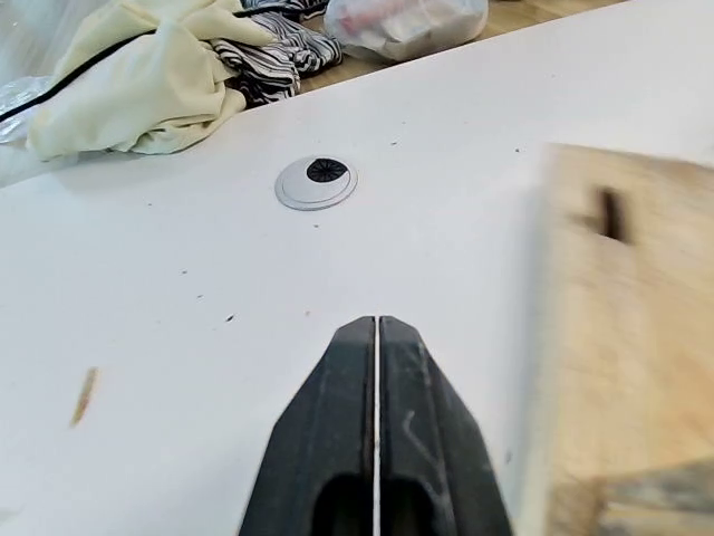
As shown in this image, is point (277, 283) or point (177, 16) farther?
point (177, 16)

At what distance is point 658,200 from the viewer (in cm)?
18.9

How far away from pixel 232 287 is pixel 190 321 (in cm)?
2.9

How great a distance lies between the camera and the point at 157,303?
19.7 centimetres

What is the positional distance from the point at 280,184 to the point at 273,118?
94 mm

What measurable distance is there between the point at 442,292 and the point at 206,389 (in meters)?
0.13

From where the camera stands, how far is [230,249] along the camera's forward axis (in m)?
0.22

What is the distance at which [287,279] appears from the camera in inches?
7.83

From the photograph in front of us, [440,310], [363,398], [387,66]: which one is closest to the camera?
[363,398]

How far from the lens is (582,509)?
0.11m

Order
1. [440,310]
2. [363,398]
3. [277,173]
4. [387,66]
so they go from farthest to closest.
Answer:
[387,66], [277,173], [440,310], [363,398]

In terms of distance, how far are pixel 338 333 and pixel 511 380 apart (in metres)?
0.10

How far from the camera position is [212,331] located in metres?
0.18

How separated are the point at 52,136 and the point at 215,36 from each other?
0.16m

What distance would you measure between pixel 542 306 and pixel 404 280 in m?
0.07

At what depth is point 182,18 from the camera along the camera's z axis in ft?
0.89

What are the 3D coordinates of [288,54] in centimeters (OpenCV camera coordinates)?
(-8.2, -25.0, 35.4)

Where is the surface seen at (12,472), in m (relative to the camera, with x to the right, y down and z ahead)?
(-0.160, 0.081, 0.148)

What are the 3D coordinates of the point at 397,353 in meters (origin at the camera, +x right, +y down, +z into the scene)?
(0.007, 0.013, 0.072)

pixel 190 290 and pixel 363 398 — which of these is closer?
pixel 363 398

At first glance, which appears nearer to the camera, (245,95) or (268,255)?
(268,255)

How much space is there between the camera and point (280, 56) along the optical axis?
346 millimetres

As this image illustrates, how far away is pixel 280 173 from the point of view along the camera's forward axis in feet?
0.84
